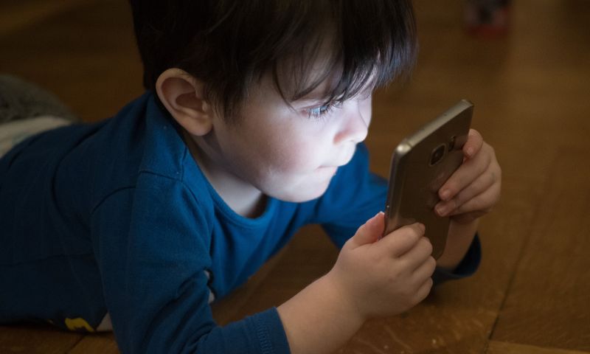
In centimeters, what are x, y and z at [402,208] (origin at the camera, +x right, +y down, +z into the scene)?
(8, 2, 58)

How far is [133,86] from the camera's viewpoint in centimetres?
142

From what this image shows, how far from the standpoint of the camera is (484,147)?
68 cm

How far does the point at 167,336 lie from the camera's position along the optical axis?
583 millimetres

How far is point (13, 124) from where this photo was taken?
2.97 feet

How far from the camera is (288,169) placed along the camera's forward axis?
2.12ft

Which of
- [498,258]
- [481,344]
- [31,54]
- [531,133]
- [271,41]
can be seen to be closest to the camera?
[271,41]

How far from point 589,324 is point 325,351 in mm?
270

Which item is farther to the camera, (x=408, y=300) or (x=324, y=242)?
(x=324, y=242)

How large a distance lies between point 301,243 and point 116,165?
308mm

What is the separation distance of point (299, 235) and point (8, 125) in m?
0.35

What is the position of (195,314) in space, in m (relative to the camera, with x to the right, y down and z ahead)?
(-0.08, 0.10, 0.60)

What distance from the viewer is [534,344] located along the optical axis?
0.69 m

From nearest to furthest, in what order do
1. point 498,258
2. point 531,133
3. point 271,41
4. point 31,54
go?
1. point 271,41
2. point 498,258
3. point 531,133
4. point 31,54

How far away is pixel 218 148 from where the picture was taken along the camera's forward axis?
673 millimetres

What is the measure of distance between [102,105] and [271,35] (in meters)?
0.83

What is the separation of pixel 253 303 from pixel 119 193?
21 cm

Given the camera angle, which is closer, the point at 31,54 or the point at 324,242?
the point at 324,242

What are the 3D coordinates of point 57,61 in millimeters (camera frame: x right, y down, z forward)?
(-486, -236, 1614)

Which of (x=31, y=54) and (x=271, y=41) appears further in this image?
(x=31, y=54)

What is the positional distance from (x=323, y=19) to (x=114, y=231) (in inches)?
9.2

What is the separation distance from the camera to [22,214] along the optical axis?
76cm

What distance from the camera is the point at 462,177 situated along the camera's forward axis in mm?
651
